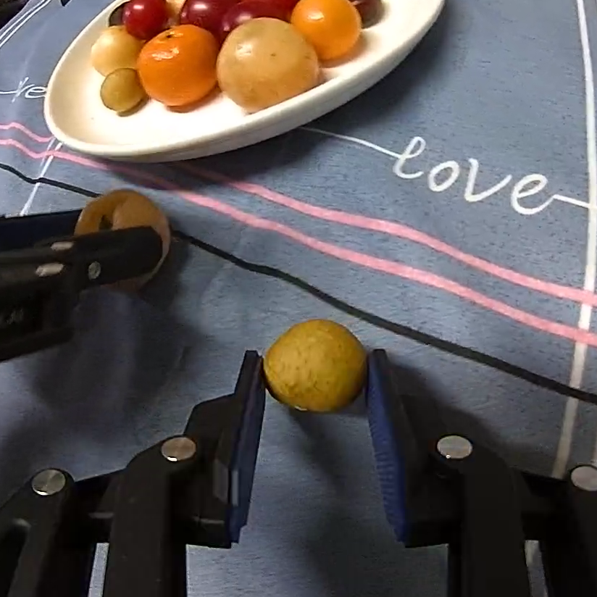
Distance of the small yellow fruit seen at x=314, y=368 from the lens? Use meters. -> From the lens, the small yellow fruit seen at x=314, y=368 is about 0.107 m away.
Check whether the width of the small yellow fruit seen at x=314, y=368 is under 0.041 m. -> Yes.
